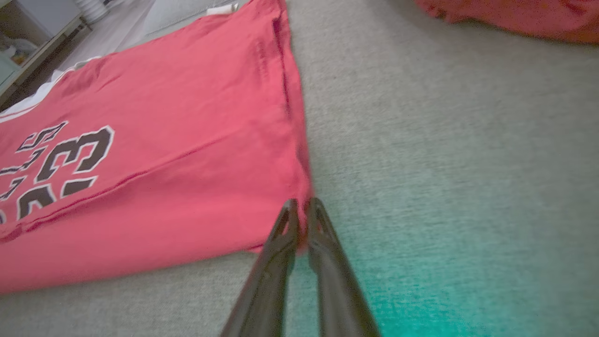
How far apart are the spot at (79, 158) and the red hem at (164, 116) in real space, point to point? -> 78mm
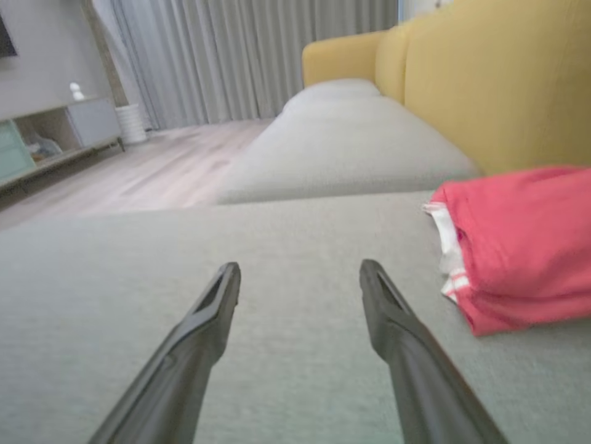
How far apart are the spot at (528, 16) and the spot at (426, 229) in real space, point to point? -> 453mm
